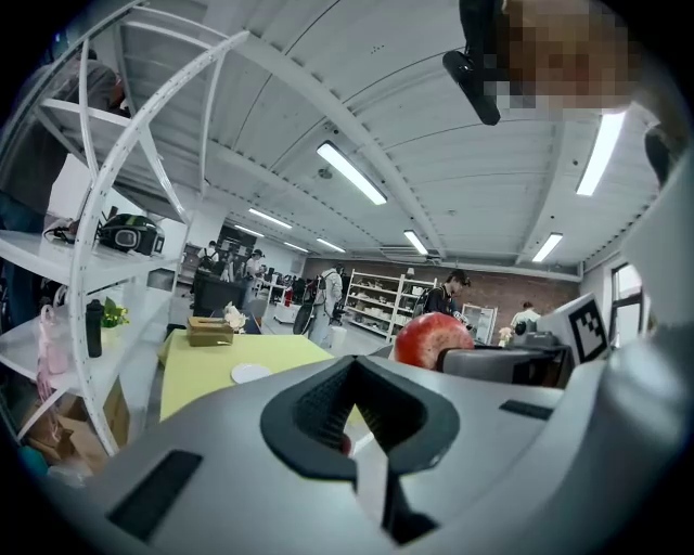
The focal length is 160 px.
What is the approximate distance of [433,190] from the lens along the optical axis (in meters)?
2.264

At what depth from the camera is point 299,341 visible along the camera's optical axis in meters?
1.049

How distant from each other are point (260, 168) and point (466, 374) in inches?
142.65

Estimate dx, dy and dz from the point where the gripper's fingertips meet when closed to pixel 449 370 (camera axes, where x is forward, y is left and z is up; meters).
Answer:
(0.008, -0.078, -0.027)

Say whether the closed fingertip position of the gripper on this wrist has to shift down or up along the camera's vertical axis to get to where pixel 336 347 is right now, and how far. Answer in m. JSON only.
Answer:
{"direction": "down", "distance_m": 1.351}

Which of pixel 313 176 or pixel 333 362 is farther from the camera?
pixel 313 176

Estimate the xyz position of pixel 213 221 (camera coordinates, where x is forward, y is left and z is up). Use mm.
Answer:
(4278, 4405, 1814)

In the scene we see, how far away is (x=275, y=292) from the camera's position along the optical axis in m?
5.457

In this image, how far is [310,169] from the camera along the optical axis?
246.3 centimetres

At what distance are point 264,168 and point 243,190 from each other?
56.00 inches

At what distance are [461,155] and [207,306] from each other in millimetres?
3230

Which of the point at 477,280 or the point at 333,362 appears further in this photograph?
the point at 477,280

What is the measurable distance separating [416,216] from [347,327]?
4.005 meters

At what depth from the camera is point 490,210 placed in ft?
7.191

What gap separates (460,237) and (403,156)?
103.01 inches

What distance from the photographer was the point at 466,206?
234.5 cm

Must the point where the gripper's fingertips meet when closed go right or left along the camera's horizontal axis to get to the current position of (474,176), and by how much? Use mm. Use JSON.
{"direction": "right", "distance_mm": 1675}

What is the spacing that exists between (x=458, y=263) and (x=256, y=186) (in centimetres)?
561.2

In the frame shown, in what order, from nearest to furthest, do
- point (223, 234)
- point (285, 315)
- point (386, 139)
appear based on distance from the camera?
1. point (386, 139)
2. point (285, 315)
3. point (223, 234)

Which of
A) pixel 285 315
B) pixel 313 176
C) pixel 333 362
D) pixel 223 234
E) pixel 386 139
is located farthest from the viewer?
pixel 223 234

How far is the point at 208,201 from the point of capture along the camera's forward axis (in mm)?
3985

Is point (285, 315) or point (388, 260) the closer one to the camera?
point (285, 315)

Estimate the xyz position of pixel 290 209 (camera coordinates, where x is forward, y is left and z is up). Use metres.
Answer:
(4.190, 1.629, 1.871)

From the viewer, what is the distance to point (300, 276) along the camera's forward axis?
18.961ft

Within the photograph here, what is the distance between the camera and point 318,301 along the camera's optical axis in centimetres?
226.6

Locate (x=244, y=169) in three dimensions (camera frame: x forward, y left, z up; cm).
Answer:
(238.8, 191.5, 197.9)

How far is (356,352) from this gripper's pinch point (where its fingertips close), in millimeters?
3692
